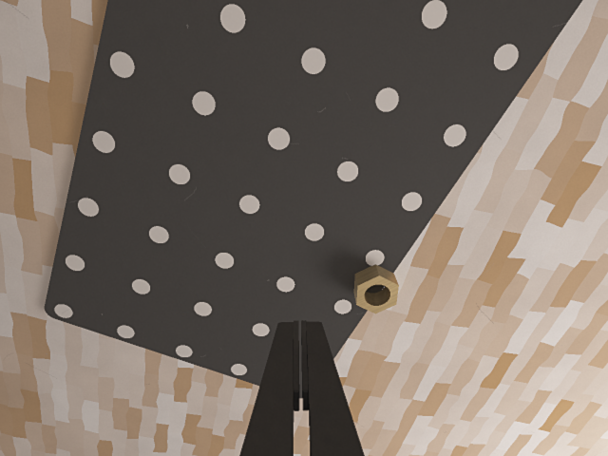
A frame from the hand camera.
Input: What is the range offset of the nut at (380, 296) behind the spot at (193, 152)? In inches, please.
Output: By about 1.5 inches.
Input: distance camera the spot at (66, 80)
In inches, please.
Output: Estimated at 7.5 inches.
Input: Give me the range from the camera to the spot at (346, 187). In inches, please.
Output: Roughly 8.5 inches.
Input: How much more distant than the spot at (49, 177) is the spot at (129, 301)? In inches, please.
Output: 1.4 inches, approximately.
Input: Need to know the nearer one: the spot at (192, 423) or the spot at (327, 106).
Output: The spot at (327, 106) is closest.
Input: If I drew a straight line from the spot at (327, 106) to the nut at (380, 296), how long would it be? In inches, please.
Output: I'd say 4.9 inches.
